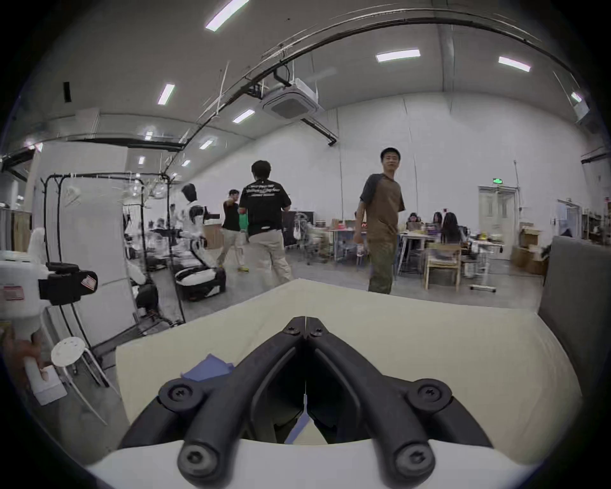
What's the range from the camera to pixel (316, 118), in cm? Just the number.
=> 645.0
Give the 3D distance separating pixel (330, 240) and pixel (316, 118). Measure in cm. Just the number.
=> 547.5
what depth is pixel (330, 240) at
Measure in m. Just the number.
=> 4.695
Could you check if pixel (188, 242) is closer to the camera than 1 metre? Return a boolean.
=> False
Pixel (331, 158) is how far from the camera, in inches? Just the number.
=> 250.4
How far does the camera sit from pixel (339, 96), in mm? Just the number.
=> 5055
